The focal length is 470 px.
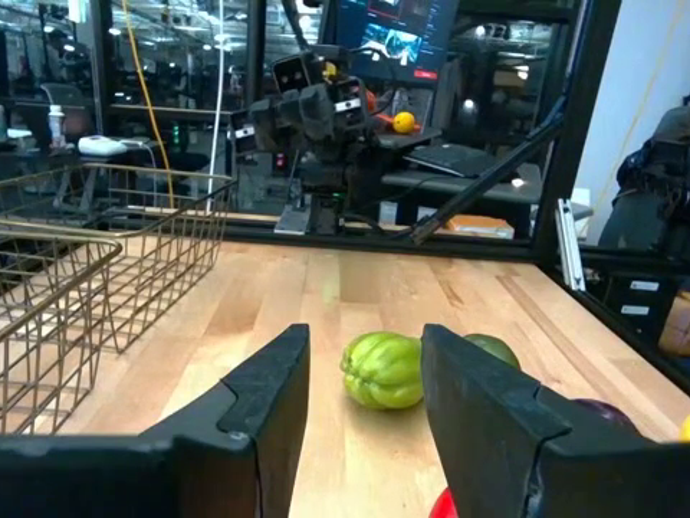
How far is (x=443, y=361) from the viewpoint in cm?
9.2

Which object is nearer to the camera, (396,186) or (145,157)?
(396,186)

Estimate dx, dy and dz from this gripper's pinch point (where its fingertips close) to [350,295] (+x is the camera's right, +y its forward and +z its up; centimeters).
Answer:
(0.0, 47.9, -2.6)

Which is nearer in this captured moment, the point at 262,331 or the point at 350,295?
the point at 262,331

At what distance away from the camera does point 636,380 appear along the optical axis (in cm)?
46.6

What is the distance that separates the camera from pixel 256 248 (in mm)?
721

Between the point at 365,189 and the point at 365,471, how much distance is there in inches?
30.97

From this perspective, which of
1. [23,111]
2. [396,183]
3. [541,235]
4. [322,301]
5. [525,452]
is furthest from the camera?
[23,111]

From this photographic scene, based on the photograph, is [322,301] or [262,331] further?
[322,301]

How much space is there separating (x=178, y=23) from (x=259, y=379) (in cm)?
314.7

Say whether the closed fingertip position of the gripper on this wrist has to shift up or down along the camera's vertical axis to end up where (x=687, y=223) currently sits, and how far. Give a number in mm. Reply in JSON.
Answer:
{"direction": "up", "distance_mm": 79}

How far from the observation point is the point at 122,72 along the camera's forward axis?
2.646m

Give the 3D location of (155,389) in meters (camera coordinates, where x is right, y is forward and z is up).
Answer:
(-0.151, 0.364, -0.104)

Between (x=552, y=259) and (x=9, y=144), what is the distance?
2190mm

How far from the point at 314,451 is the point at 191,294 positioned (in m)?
0.291

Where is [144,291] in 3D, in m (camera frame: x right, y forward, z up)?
(-0.238, 0.541, -0.038)

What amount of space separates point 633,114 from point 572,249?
1.905 meters

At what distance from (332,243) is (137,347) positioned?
39.0cm

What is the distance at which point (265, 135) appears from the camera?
561 mm

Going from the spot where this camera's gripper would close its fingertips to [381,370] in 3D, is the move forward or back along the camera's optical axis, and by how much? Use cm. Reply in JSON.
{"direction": "forward", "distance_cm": 23.7}

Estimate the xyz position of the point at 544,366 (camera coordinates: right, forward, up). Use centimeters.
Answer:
(19.8, 47.1, -10.7)

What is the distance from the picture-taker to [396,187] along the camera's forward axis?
1074mm

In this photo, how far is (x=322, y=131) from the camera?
1.820 ft

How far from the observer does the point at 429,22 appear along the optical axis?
1.372 metres

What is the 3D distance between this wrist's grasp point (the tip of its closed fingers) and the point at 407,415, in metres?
0.277

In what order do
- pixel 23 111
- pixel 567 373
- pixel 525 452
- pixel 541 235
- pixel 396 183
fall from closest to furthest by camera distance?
pixel 525 452, pixel 567 373, pixel 541 235, pixel 396 183, pixel 23 111

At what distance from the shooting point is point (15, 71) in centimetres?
254.0
